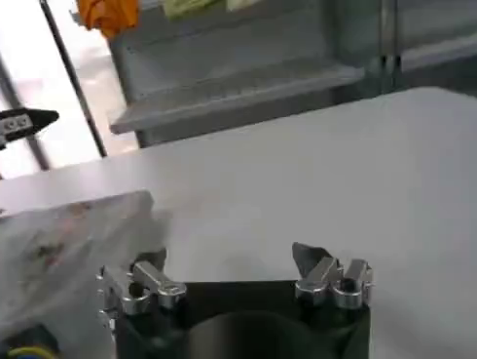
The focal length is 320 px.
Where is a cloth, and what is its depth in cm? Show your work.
Pixel: (108, 15)
Opposite edges: (82, 19), (137, 19)
Span in pixels = 137 - 82 = 55 px
Physical span ≈ 17.9 cm
Depth = focal length × physical span / span in pixels = 320 × 17.9 / 55 = 104.1 cm
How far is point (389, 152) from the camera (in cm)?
40.1
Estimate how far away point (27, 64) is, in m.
1.654
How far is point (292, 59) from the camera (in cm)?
142.5
